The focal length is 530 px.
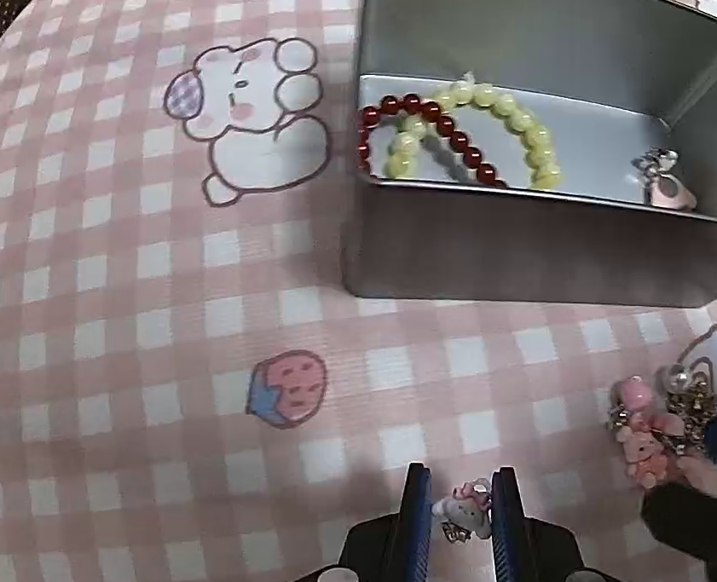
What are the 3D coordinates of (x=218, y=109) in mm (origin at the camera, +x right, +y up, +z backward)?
(-55, 69, -188)

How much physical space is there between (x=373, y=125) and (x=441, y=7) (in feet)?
0.160

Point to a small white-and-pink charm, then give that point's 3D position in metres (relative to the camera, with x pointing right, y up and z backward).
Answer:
(463, 508), at (0.025, -0.053, -0.118)

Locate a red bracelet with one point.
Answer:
(407, 131)

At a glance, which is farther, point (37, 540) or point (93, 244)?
point (93, 244)

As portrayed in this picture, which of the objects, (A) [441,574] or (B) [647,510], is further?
(A) [441,574]

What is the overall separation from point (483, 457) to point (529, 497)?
20 mm

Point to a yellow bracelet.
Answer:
(502, 123)

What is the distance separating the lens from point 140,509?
0.459 feet

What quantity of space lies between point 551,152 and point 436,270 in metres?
0.076

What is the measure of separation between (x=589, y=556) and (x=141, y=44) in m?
0.266

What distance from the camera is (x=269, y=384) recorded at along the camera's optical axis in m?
0.154

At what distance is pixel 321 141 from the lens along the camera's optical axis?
0.606 ft

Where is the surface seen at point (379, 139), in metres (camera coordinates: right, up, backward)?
(0.006, 0.054, -0.183)

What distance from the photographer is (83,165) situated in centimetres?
17.8

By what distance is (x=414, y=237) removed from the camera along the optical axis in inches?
4.92

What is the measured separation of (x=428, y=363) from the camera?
15.9 centimetres

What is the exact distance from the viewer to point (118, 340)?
15.7cm

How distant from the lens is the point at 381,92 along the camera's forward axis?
19.2 centimetres

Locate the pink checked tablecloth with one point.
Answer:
(117,332)

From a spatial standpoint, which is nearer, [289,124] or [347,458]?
[347,458]
